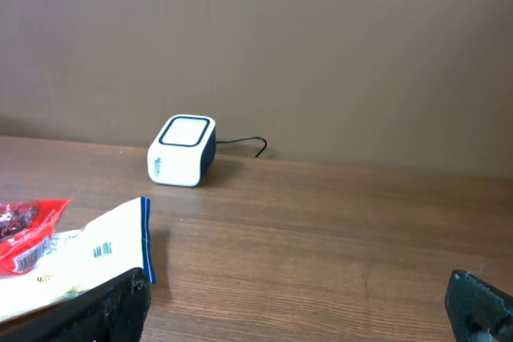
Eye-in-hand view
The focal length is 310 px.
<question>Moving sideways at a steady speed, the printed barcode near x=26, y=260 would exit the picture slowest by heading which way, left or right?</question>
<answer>Right</answer>
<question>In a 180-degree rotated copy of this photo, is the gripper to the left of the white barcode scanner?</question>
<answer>Yes</answer>
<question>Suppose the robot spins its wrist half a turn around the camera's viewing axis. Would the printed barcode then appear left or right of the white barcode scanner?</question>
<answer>Right</answer>
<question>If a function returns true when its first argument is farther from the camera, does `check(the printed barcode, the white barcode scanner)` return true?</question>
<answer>No</answer>
